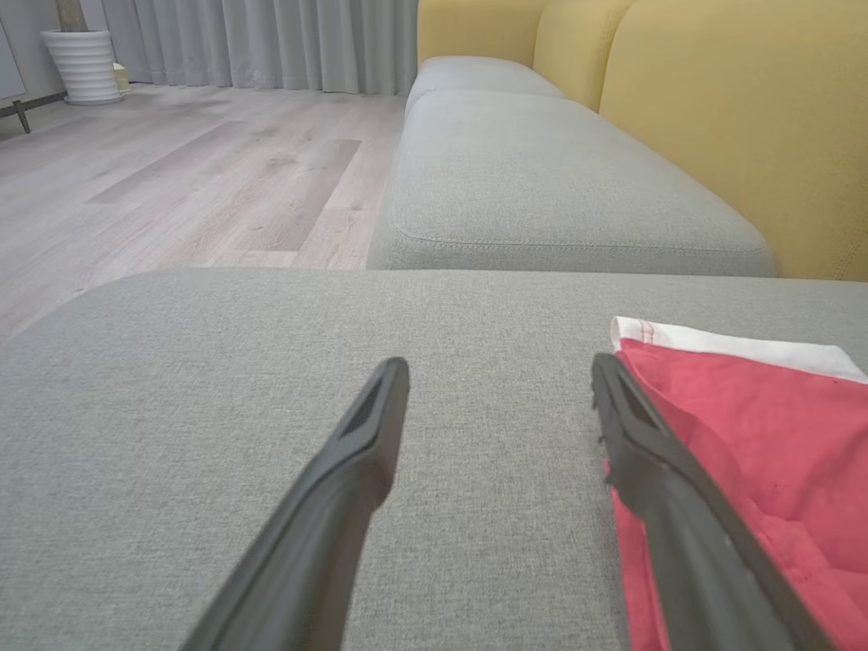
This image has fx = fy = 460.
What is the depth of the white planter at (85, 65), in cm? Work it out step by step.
Real size ≈ 28.4 cm
Endpoints: (59, 70), (113, 60)
Size in the image = √((113 − 59)² + (70 − 60)²) = 55 px
Distance from the camera = focal length × real size ÷ size in the image = 460 × 28.4 ÷ 55 = 237.5 cm
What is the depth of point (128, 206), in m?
1.39
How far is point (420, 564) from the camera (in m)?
0.19
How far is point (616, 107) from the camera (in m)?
1.34
